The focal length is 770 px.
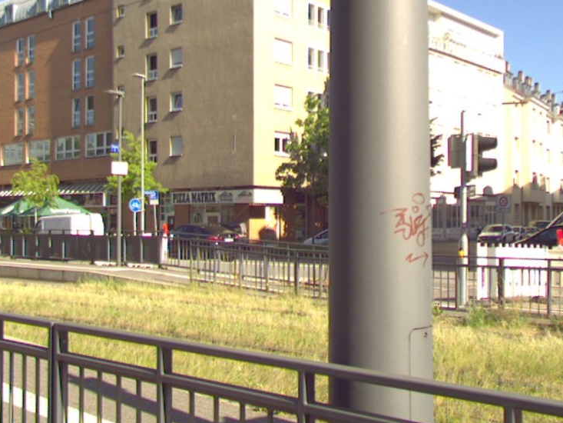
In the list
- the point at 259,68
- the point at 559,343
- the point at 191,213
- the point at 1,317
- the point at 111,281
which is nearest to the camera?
the point at 559,343

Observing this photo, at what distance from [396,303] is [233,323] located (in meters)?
4.49

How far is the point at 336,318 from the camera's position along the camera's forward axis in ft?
38.2

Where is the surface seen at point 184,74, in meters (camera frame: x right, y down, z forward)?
(-6.05, -8.26, 47.56)

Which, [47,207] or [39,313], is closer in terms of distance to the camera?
[39,313]

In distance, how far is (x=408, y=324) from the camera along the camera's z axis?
11.1 m

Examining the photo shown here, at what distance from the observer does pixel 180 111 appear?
48041mm

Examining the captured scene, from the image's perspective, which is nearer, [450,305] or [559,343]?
[559,343]

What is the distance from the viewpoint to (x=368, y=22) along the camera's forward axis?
7.95 feet

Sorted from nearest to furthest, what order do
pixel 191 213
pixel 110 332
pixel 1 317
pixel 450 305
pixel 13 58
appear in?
pixel 110 332 < pixel 1 317 < pixel 450 305 < pixel 191 213 < pixel 13 58

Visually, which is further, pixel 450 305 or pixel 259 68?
pixel 259 68

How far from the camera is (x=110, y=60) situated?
52259mm

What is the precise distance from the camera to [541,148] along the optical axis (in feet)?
263

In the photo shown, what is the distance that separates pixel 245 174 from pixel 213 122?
4144 mm

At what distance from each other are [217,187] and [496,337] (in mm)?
36549

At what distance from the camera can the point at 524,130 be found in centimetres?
7518

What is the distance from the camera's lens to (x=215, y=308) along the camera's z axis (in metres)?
13.4

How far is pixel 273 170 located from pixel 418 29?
42.9 m

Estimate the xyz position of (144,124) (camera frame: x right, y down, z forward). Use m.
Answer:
(-9.08, -5.51, 50.00)

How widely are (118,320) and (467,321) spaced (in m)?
5.30

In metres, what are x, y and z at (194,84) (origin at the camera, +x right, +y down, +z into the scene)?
(-5.41, -7.60, 47.01)

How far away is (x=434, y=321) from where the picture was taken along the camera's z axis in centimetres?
1208

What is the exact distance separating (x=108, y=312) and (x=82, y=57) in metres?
46.3
